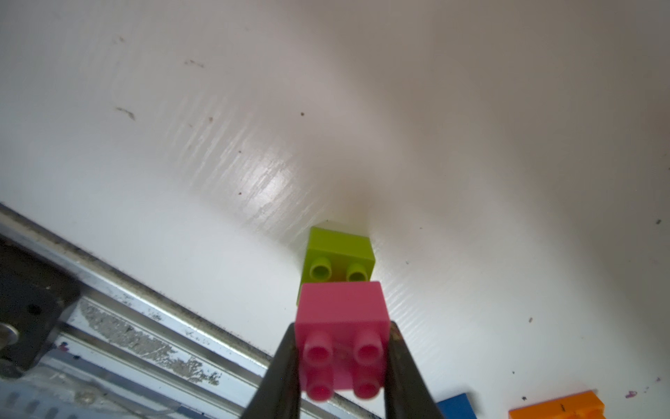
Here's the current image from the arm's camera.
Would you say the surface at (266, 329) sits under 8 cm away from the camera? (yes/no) No
